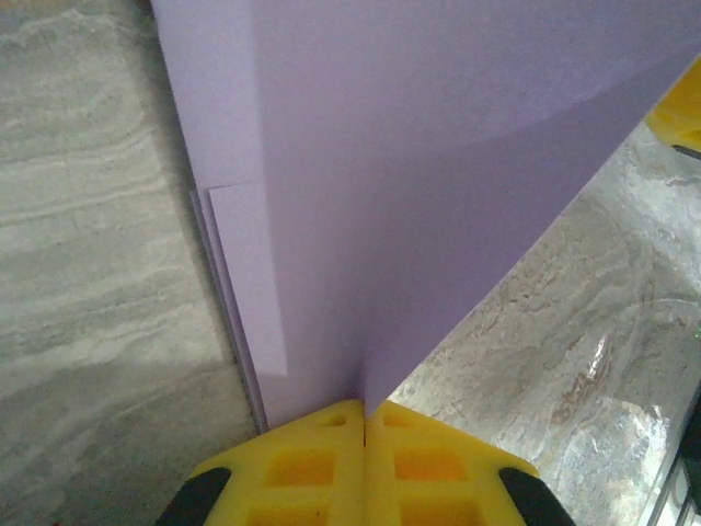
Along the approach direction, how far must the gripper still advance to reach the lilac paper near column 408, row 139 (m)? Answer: 0.043 meters
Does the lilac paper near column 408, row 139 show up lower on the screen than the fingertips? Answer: No
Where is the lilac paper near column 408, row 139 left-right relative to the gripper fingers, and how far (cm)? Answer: Right 1.1 centimeters
